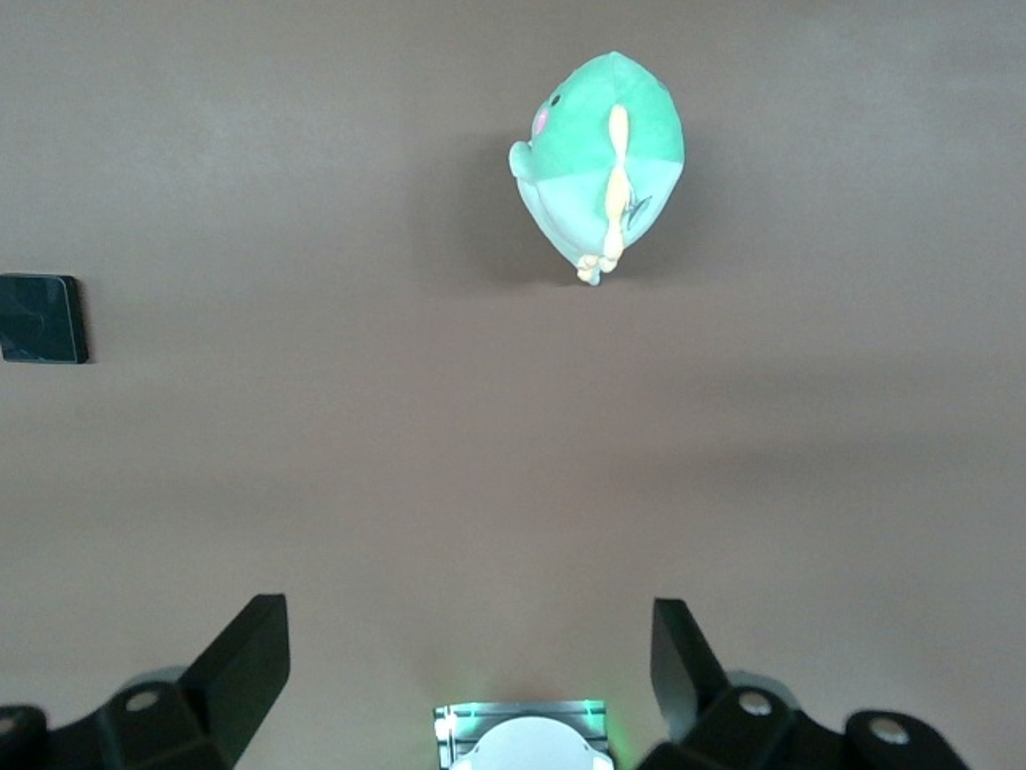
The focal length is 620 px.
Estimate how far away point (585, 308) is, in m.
0.59
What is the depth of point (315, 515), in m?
0.65
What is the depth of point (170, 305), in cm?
59.5
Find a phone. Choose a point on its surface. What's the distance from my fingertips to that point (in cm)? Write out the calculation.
Where the fingertips would meet: at (476, 613), depth ≈ 16.4 cm
Phone: at (40, 320), depth ≈ 58.6 cm
Ahead = object depth − fingertip depth = 58.6 − 16.4 = 42.2 cm
Right of the fingertips ≈ -44.3 cm
Down from the fingertips ≈ -12.4 cm
Distance = √(ahead² + right² + down²) = √(42.2² + (-44.3)² + (-12.4)²) = 62.4 cm
